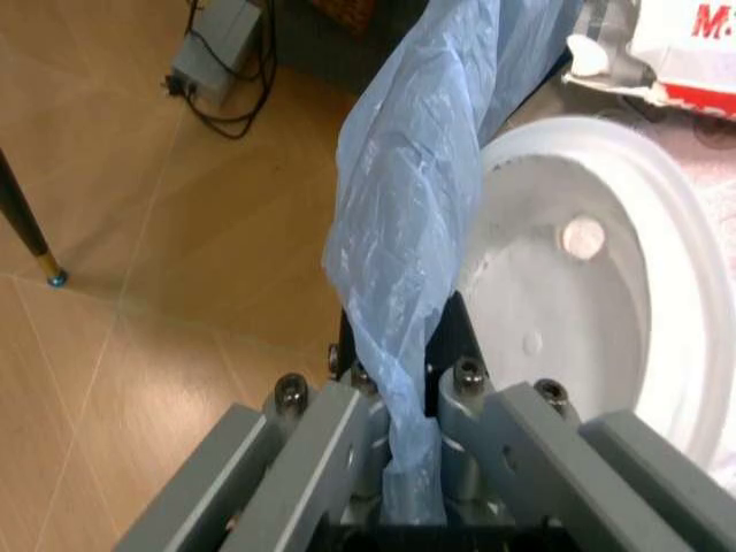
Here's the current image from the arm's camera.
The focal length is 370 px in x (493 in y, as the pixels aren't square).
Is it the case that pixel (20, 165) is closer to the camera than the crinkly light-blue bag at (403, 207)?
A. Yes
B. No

B.

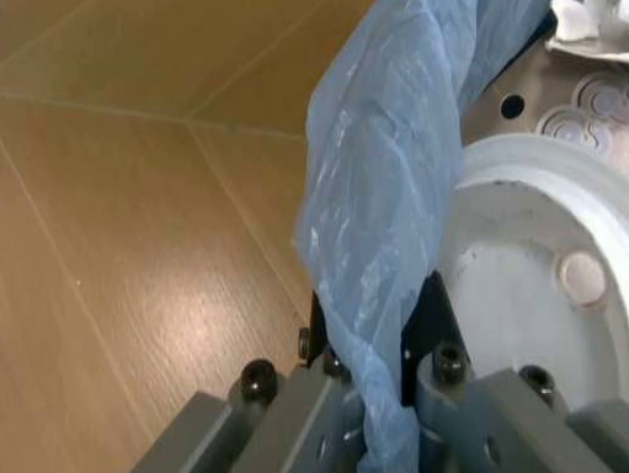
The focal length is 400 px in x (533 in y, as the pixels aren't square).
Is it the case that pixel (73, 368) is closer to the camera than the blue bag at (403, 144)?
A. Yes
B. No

B.

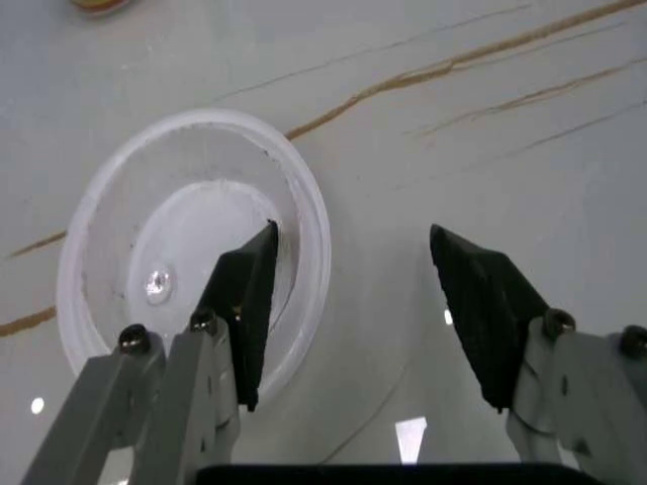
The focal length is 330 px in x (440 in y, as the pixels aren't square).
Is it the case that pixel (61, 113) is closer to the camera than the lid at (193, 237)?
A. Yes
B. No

B.

